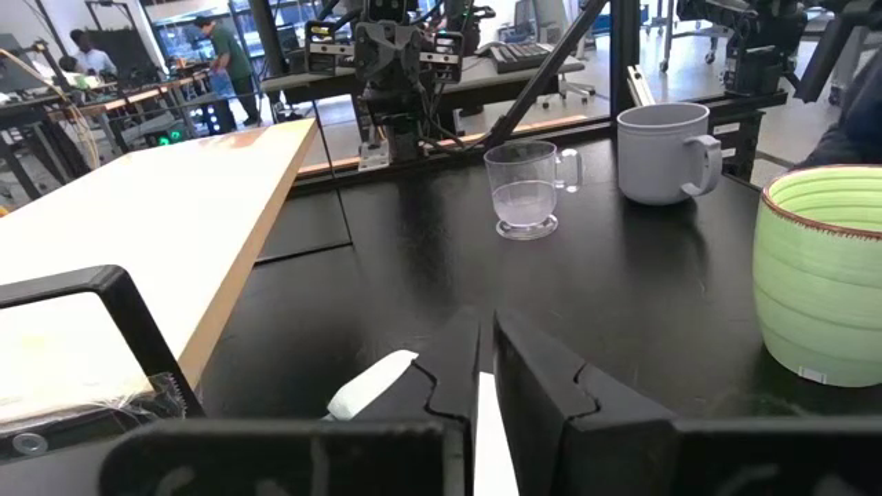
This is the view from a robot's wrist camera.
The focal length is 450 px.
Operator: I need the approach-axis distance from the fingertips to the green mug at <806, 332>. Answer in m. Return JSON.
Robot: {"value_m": 0.110}
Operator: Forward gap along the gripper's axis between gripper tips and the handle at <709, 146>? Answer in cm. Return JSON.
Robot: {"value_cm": 31.6}
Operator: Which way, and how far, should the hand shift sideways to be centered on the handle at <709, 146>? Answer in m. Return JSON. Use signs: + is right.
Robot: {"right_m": 0.229}
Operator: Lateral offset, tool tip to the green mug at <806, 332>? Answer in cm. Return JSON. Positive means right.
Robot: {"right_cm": 18.2}
